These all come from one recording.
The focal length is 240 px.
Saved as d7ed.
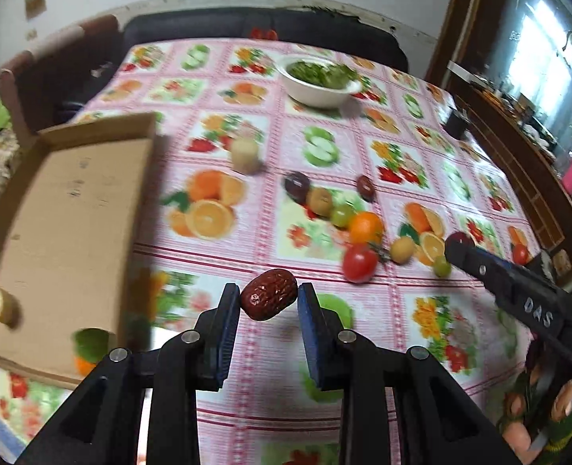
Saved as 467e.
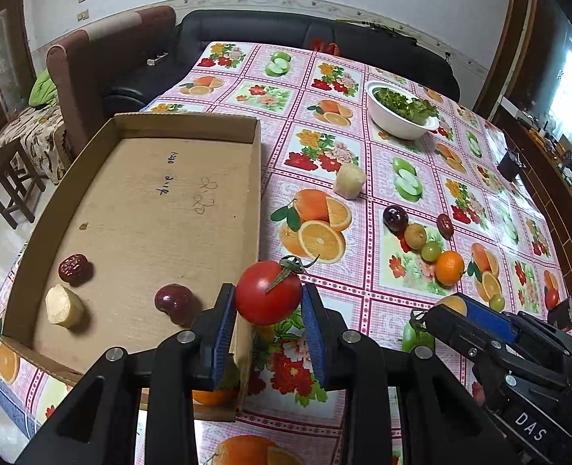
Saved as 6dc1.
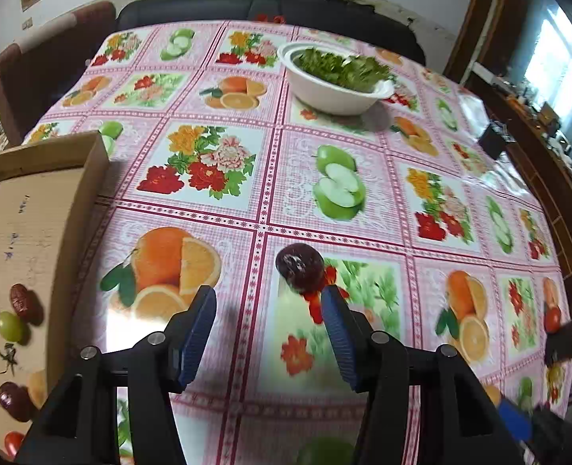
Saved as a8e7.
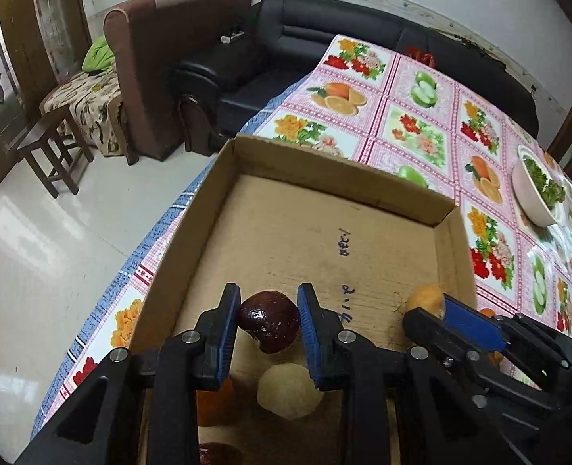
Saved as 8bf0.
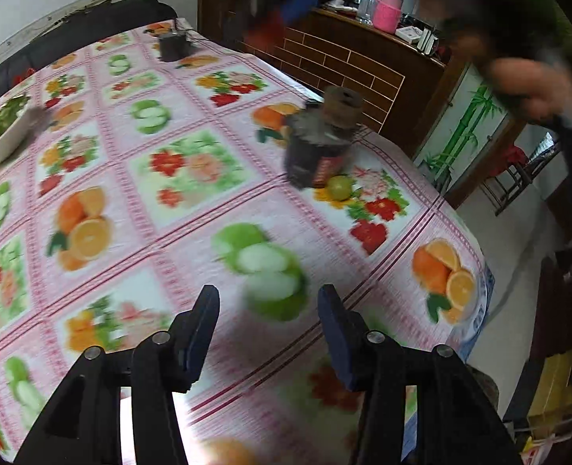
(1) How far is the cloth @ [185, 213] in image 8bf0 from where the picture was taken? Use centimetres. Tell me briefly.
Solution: Depth: 18.9 centimeters.
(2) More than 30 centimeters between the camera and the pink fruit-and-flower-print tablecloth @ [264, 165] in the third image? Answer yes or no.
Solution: No.
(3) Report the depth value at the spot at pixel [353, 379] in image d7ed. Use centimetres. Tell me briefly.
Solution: Roughly 6.2 centimeters from the viewpoint.
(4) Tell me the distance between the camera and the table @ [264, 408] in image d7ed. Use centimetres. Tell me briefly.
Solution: The table @ [264, 408] in image d7ed sits about 13.5 centimeters away.
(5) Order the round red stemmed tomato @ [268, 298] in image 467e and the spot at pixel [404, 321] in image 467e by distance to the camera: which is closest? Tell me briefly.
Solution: the round red stemmed tomato @ [268, 298] in image 467e
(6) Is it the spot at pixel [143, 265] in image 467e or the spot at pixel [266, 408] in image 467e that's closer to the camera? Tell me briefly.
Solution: Should be the spot at pixel [266, 408] in image 467e.
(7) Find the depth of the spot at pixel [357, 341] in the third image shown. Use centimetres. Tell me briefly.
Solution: It's about 7.8 centimeters away.
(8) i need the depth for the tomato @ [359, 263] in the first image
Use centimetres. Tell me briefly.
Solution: Roughly 18.6 centimeters from the viewpoint.
